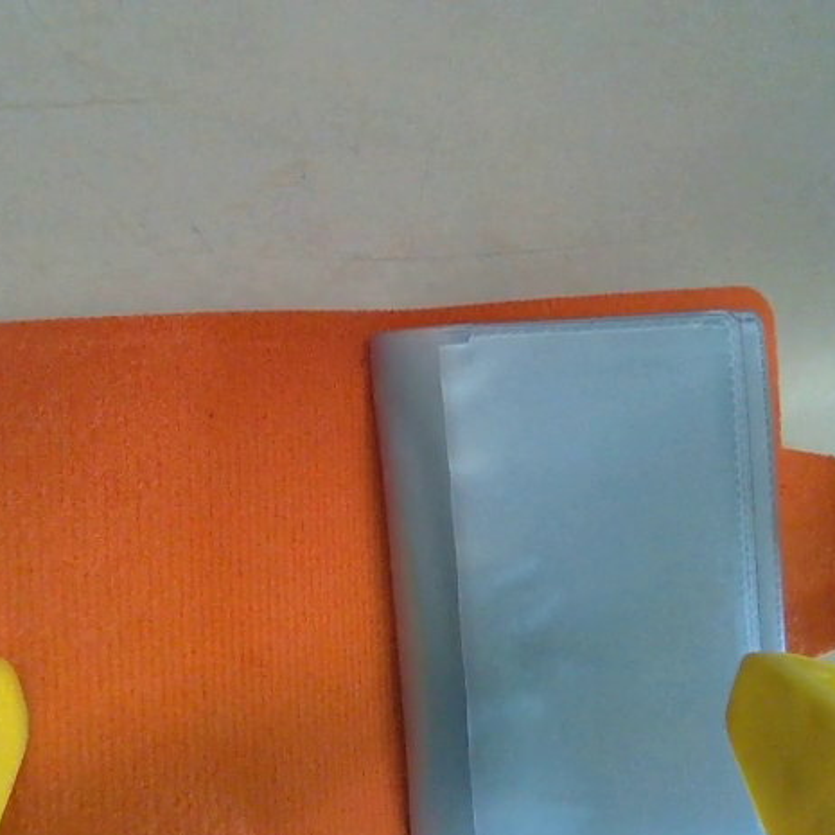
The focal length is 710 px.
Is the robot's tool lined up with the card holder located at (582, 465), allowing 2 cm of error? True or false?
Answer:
false
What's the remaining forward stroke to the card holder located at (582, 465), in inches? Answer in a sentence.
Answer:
Counting only the direction the gripper points, the card holder located at (582, 465) is ahead of the jaw tips by 1.4 in.
